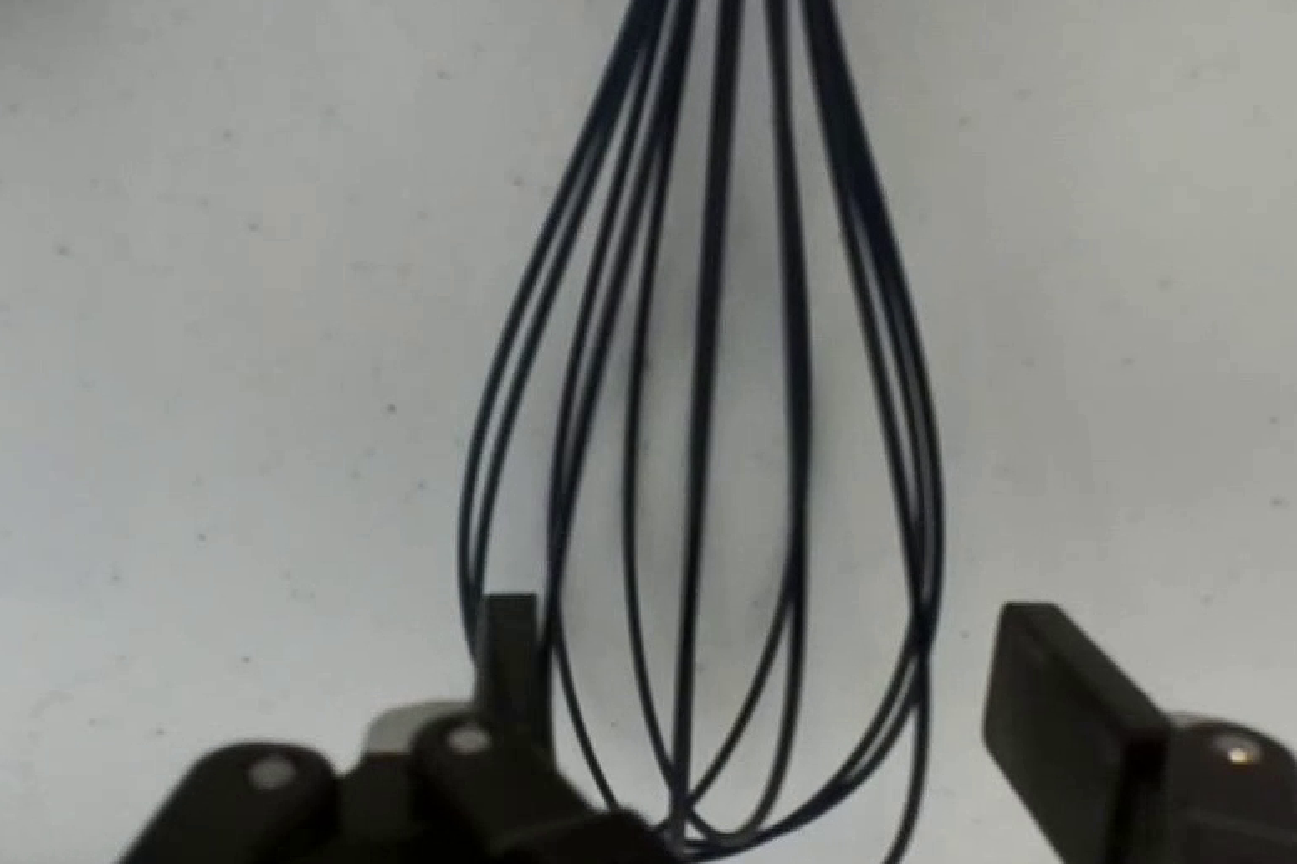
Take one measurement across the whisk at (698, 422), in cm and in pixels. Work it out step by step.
Real size ≈ 7.0 cm
Opposite edges: (474, 422), (933, 422)
Size in the image = 933 - 474 = 459 px
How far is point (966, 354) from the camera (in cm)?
18.2
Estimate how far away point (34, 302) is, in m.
0.181
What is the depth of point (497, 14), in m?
0.160
